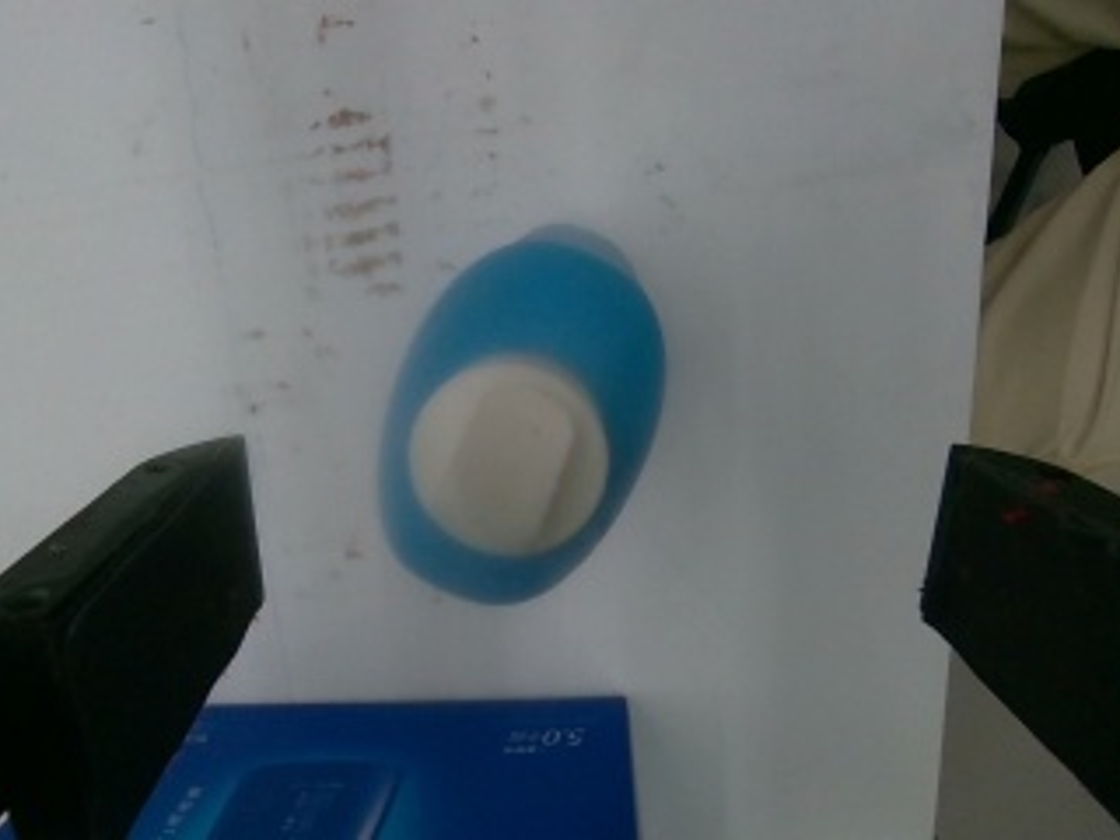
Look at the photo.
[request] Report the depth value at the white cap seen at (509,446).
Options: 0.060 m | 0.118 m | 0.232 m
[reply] 0.118 m
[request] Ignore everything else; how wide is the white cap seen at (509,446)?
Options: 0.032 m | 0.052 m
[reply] 0.032 m
